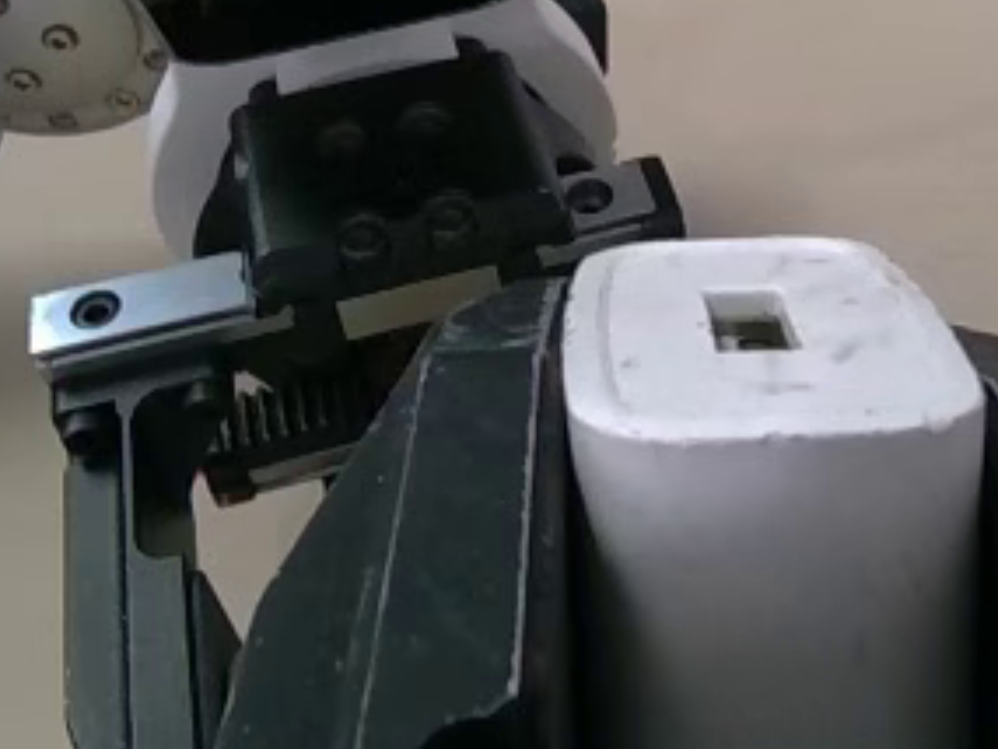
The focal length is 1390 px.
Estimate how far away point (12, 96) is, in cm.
23.2
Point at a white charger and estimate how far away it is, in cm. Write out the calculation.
Pixel: (775, 404)
Edge pixels: (589, 628), (971, 623)
Span in the image = √((971 − 589)² + (628 − 623)²) = 382 px
Real span ≈ 2.0 cm
Depth = focal length × real span / span in the image = 1390 × 2.0 / 382 = 7.3 cm
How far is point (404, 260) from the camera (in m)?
0.143
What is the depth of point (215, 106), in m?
0.166
